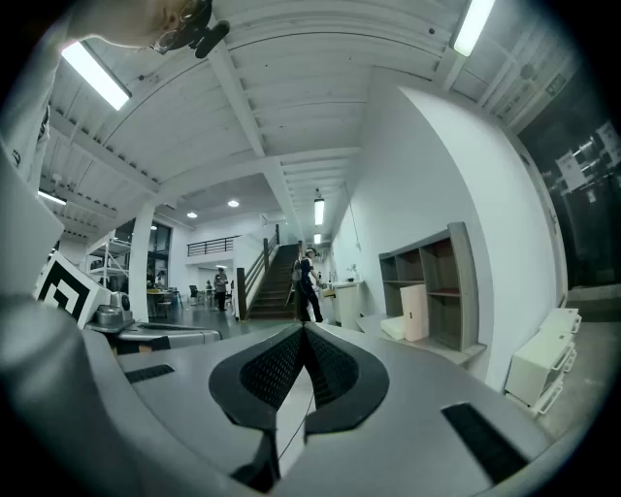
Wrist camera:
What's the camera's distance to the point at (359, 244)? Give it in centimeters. Around 228.4cm.
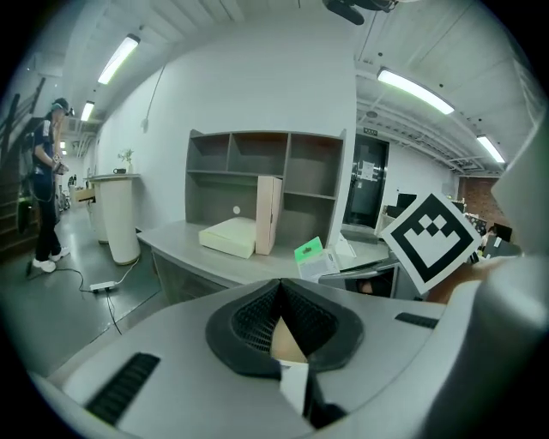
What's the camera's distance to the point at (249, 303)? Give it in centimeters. Around 6.8cm.
